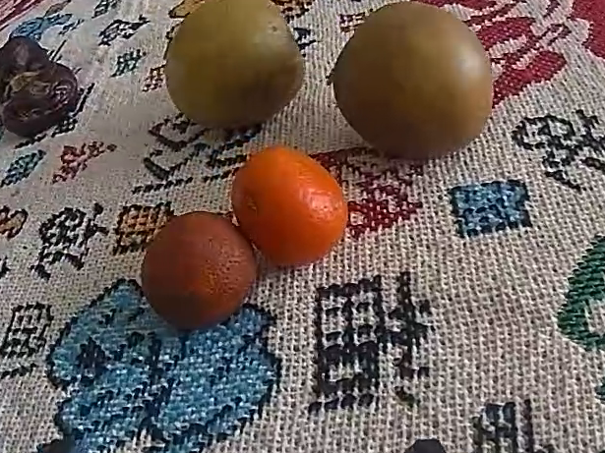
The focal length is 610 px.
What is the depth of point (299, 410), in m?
0.144
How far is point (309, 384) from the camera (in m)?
0.148
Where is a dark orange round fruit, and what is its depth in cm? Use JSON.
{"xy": [202, 263], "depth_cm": 15.2}
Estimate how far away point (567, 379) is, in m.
0.124
